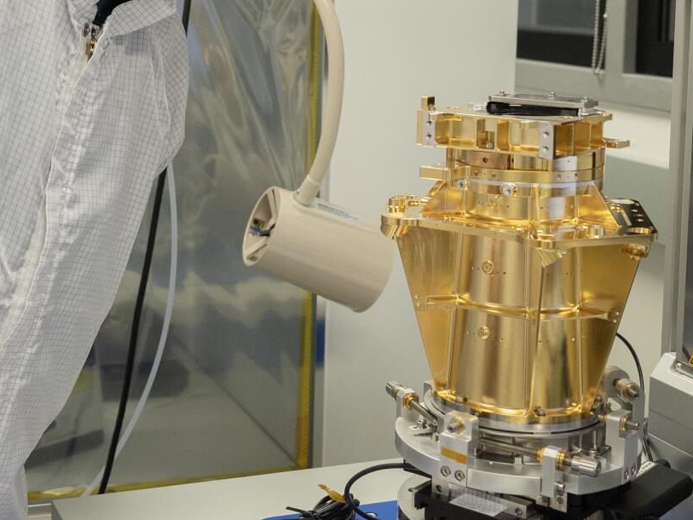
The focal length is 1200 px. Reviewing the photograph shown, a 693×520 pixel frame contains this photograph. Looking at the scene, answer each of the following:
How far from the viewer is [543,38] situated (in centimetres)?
286

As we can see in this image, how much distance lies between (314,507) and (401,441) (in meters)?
0.24

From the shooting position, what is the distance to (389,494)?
4.35 ft

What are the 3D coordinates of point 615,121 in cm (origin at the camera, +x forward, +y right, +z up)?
(240, 52, 27)

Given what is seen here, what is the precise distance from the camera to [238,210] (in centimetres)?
166

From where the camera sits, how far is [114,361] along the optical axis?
1619mm

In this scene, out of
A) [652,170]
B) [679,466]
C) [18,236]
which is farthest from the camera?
[652,170]

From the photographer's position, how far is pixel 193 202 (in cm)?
163

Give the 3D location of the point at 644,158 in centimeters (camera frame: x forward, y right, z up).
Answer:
(209, 50, 18)

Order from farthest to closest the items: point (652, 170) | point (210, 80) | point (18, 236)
point (652, 170) → point (210, 80) → point (18, 236)

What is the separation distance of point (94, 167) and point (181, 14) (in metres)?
0.50

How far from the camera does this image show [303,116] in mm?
1625

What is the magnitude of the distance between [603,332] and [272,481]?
17.7 inches

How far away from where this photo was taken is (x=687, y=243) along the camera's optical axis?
1.15 m

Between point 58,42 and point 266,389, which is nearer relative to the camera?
point 58,42

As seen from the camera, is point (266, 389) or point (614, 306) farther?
point (266, 389)

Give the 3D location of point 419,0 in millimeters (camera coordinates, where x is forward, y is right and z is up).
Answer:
(1612, 98, 350)

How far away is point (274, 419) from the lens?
5.57ft

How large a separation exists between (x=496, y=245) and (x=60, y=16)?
1.36 feet

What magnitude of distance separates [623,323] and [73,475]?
1050 mm

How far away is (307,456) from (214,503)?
1.39ft

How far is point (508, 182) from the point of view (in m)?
1.01

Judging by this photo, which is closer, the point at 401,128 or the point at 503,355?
the point at 503,355
